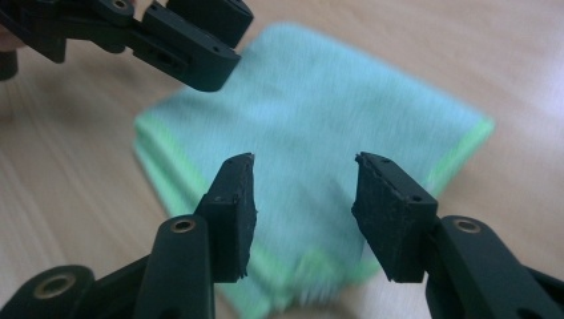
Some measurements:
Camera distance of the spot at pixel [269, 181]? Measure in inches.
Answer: Depth: 5.0 in.
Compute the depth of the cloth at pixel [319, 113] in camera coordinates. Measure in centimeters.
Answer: 14.5 cm from the camera.
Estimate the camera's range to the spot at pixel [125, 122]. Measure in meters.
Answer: Its depth is about 0.176 m.
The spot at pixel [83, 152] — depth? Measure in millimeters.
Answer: Depth: 165 mm.
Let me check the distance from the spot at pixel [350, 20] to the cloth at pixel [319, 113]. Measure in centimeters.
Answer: It comes to 12.1 cm.
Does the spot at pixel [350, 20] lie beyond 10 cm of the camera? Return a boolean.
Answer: True
